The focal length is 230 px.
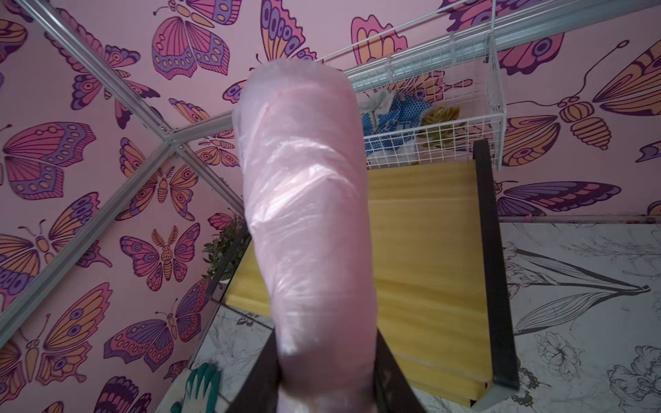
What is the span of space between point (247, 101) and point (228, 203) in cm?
83.7

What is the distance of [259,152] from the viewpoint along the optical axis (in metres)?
0.091

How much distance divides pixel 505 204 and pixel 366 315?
61.5 cm

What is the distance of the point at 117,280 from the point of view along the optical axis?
58.6 centimetres

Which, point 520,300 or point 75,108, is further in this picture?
point 75,108

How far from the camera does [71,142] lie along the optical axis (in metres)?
0.526

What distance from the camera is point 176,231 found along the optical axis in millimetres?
714

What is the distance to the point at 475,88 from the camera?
0.379 metres

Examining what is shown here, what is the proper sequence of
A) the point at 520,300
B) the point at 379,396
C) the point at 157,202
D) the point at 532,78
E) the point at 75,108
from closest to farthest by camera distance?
the point at 379,396 < the point at 532,78 < the point at 520,300 < the point at 75,108 < the point at 157,202

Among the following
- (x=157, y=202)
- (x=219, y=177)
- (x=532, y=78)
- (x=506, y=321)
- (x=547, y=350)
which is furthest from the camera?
(x=219, y=177)

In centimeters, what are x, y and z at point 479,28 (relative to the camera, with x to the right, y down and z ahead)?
(19.7, -20.7, 29.5)

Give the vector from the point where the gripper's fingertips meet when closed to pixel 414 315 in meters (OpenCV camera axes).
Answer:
(0.074, 0.037, 0.097)

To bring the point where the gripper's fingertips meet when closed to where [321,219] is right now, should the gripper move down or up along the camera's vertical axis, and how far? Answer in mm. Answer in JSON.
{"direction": "up", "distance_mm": 45}

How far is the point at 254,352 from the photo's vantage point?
606 mm

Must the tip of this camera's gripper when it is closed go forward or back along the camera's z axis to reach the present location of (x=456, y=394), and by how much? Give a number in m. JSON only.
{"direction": "forward", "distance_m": 0.067}

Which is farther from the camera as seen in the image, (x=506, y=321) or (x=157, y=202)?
(x=157, y=202)

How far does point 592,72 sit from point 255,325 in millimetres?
822

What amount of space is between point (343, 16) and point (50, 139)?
2.139 feet

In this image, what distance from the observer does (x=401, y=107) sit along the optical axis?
36.9 centimetres

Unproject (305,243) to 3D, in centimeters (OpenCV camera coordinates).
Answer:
(-0.6, 1.3, 7.7)

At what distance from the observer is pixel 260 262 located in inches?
3.43

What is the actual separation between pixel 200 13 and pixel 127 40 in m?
0.216

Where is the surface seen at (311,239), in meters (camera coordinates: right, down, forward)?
(-0.004, 0.011, 0.077)

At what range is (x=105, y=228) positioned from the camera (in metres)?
0.571

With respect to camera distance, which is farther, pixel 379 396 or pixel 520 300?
pixel 520 300

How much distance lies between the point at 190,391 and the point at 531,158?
91.1cm

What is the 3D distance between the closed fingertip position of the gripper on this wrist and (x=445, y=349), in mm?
128
